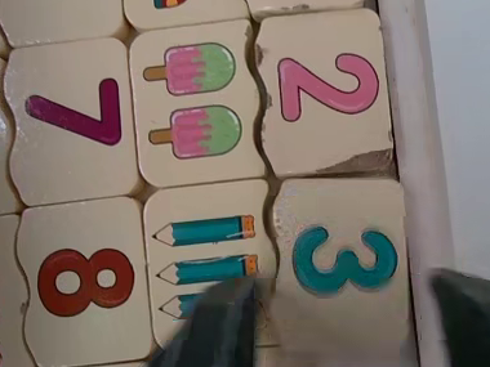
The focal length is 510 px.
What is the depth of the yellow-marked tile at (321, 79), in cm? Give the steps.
Real size ≈ 3.6 cm
Edges: (316, 13), (330, 173)
Apparent size = sqrt((330 - 316)^2 + (173 - 13)^2) = 161 px
Depth = focal length * real size / apparent size = 510 * 3.6 / 161 = 11.4 cm
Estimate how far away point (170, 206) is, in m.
0.111
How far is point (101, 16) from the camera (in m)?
0.113
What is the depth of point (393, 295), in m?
0.108
